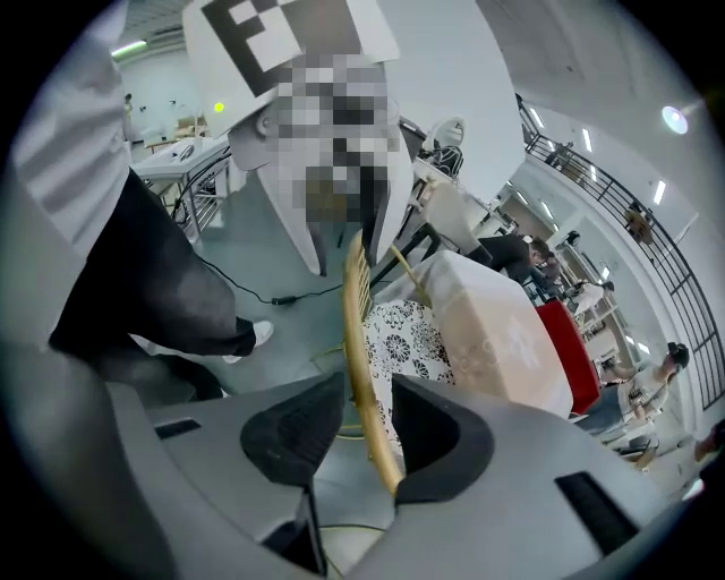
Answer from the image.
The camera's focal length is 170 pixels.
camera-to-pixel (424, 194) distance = 160.4 centimetres
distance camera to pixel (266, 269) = 98.9 centimetres
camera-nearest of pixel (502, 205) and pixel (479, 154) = pixel (479, 154)
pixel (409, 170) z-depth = 10.7 centimetres
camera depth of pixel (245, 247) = 100.8 centimetres
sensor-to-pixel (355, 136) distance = 8.4 centimetres
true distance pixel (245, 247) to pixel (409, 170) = 126.0 centimetres
